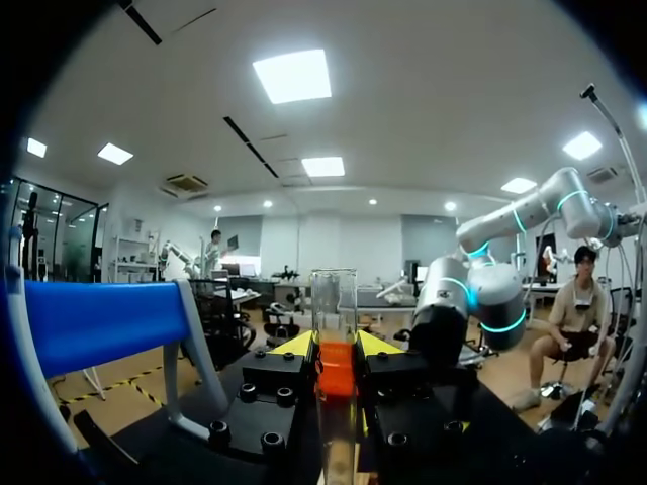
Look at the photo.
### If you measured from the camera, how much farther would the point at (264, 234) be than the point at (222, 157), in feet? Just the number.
9.7

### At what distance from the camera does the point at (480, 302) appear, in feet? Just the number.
1.0

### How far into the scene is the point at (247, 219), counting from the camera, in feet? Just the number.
18.7

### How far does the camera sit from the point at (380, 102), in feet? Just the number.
5.6

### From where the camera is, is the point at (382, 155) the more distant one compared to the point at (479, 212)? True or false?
False

